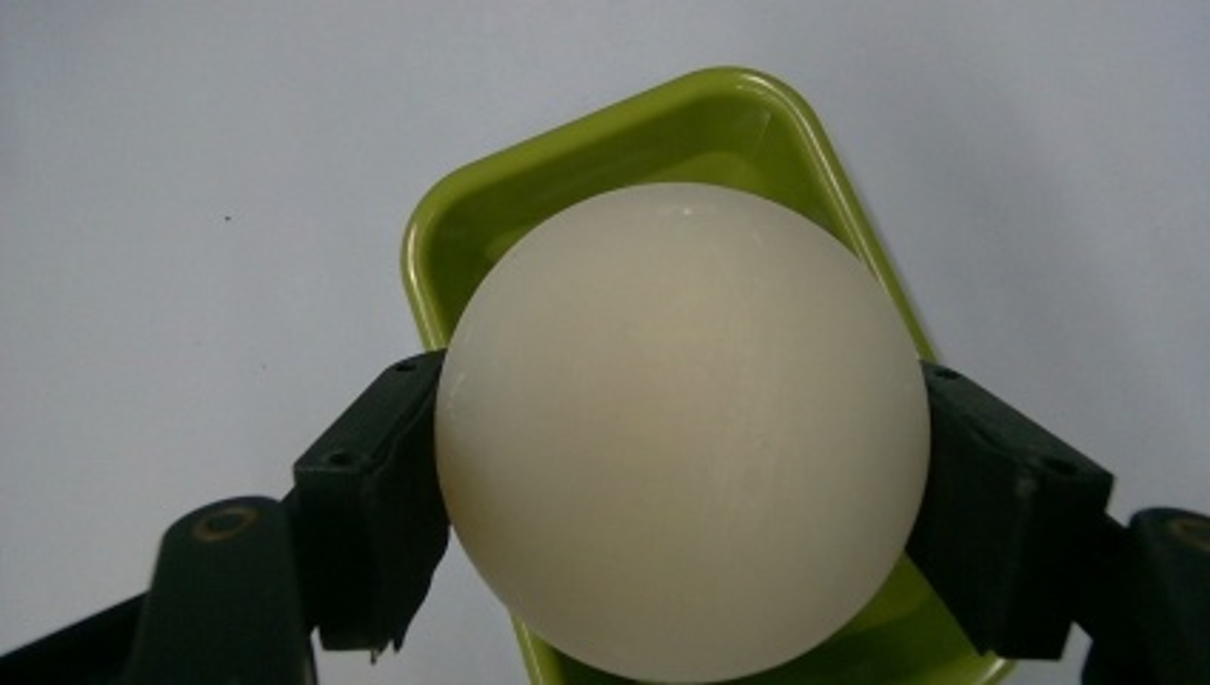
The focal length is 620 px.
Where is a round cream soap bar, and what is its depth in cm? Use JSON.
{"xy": [683, 406], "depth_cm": 6.8}
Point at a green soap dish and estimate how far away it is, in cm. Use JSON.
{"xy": [720, 129], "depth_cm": 13.7}
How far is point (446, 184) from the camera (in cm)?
13.2
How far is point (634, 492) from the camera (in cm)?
7.0
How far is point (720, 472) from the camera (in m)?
0.069
